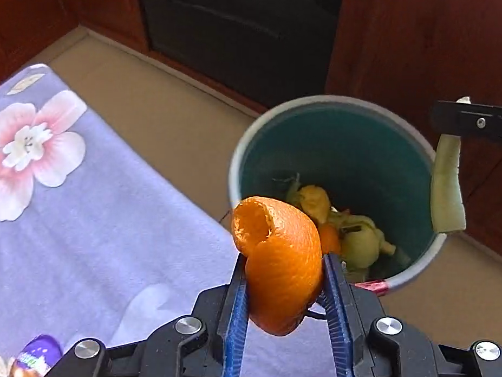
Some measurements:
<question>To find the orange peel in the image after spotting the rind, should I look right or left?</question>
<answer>Left</answer>
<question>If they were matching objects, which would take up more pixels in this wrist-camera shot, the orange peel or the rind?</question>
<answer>The orange peel</answer>
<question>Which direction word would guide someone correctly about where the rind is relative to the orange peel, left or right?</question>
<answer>Right</answer>
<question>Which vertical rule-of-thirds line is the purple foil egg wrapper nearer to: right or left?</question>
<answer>Left</answer>
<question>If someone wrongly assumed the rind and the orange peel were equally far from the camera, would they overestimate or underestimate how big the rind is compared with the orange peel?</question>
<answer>Underestimate</answer>
